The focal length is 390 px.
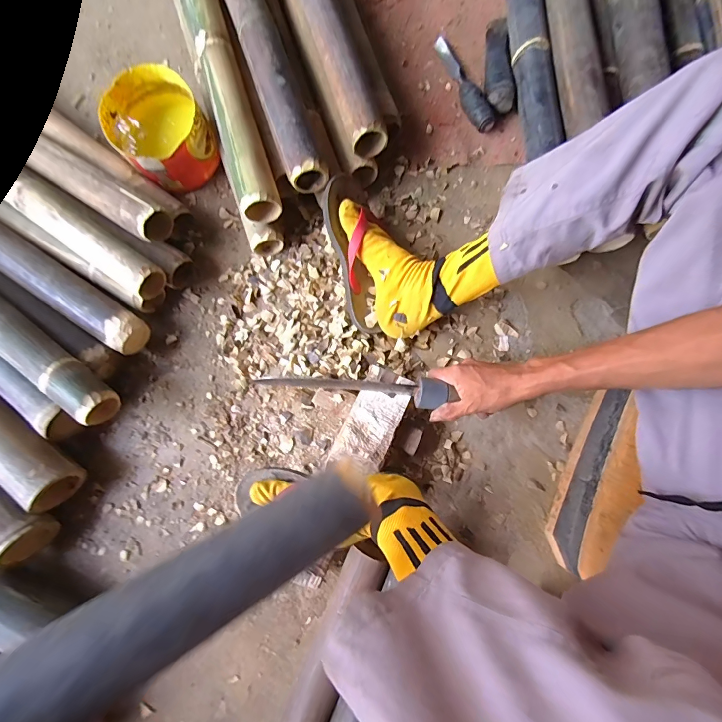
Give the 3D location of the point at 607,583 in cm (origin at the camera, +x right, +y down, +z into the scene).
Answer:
(19.0, 17.2, 29.7)

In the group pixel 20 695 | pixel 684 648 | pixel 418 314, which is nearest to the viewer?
pixel 20 695

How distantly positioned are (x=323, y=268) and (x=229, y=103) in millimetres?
264

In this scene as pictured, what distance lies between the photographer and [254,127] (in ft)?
1.893

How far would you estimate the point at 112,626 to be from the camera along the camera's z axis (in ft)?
0.720

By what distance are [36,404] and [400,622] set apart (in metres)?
0.548

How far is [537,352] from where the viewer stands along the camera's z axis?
59.3cm

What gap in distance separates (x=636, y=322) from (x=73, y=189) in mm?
769

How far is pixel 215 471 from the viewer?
0.579m

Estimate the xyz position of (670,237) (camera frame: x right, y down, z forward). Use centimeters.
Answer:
(30.0, -12.0, 37.5)

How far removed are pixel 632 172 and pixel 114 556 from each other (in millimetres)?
798

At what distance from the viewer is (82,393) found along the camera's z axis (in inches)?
19.47

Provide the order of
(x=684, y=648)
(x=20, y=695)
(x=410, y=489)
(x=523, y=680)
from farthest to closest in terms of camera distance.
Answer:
(x=410, y=489) > (x=684, y=648) > (x=20, y=695) > (x=523, y=680)

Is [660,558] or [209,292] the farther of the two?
[209,292]

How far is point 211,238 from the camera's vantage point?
2.098ft

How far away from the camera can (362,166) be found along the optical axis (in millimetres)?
591

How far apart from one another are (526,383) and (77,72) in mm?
938

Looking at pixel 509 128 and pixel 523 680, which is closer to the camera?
pixel 523 680

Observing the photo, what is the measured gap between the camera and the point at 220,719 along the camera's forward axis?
0.522 m

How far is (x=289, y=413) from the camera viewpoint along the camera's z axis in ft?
1.939

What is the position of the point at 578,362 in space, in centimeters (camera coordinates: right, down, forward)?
(22.6, 0.1, 40.0)

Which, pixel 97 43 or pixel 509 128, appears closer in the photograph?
pixel 509 128

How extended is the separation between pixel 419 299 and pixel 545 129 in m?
0.327
